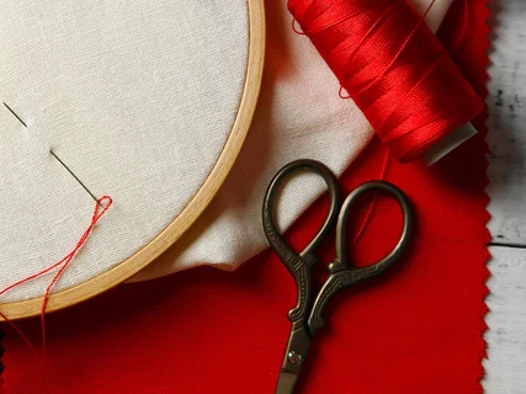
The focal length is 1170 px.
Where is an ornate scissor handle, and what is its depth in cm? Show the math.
Pixel: (308, 253)
Edges: (296, 320), (302, 159)
Size in pixels = sqrt((302 - 296)**2 + (320 - 159)**2) = 161 px
Actual size ~ 6.0 cm
Depth = focal length * actual size / size in pixels = 1170 * 6.0 / 161 = 43.6 cm
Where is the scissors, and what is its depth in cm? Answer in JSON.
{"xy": [307, 262], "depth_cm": 43.9}
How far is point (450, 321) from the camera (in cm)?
45.1
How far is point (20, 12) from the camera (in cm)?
41.2
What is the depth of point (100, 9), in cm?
41.3
